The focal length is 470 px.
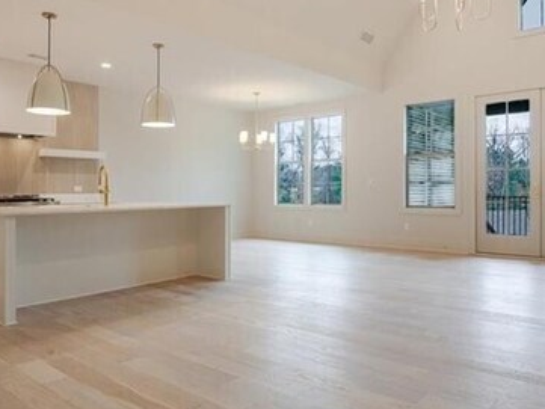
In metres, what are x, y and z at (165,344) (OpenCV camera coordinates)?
(-0.72, 0.93, 3.27)

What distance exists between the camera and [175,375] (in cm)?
277

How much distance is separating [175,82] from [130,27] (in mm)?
2573

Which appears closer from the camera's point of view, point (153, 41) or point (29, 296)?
point (29, 296)

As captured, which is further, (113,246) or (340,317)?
(113,246)

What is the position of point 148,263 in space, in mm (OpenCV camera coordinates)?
(-1364, 632, 5295)

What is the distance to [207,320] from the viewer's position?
3832 millimetres

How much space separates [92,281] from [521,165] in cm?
599

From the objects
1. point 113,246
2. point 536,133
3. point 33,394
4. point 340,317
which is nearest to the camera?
point 33,394

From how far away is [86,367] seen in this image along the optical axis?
288 cm

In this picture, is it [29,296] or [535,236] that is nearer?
[29,296]

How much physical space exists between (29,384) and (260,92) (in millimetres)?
6294

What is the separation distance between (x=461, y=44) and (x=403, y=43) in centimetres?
97

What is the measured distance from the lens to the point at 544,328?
360cm

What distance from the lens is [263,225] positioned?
33.4 ft

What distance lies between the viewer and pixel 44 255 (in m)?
4.39

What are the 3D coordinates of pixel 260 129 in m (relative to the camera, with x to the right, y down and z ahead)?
(-0.27, -1.66, 10.21)

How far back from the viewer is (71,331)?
3.58m

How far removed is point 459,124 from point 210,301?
5080 mm

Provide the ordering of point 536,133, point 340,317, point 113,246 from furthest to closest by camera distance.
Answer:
point 536,133 > point 113,246 > point 340,317

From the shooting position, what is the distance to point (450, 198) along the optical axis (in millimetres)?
7609

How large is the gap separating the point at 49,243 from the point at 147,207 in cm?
93

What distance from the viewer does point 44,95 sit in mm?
3980
